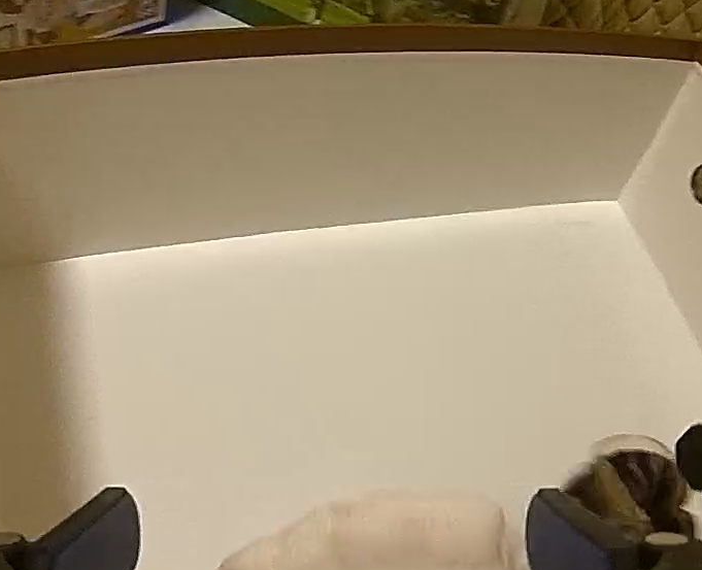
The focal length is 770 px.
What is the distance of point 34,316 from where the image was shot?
0.314 meters

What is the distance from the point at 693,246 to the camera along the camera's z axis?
0.376m

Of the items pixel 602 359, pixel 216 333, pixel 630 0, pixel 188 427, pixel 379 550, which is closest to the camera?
pixel 379 550

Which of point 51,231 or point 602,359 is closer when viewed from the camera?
point 51,231

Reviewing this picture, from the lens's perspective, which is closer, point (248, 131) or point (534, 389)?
point (248, 131)

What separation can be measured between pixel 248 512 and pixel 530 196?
0.226m

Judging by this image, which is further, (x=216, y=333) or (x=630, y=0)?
(x=630, y=0)

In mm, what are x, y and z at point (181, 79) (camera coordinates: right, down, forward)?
(-63, -77, 277)

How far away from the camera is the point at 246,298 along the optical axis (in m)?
0.343

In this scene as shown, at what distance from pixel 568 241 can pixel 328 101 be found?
16.7cm

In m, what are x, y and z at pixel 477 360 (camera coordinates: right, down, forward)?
(0.058, 0.034, 0.347)

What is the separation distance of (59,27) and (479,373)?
30.2cm

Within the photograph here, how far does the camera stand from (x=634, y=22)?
635 millimetres

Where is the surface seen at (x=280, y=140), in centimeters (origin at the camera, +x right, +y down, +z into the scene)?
(-2.9, -6.1, 31.9)

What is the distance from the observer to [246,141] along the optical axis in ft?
1.027

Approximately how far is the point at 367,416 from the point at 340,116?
0.126 m

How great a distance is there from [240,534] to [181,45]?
0.183 metres

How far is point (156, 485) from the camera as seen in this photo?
28.2cm

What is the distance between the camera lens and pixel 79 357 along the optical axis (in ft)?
1.012

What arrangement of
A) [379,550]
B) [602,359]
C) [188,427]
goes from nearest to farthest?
1. [379,550]
2. [188,427]
3. [602,359]

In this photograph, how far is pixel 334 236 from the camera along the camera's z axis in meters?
0.374

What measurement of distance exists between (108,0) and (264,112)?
0.609ft

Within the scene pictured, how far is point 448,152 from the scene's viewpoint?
356 mm
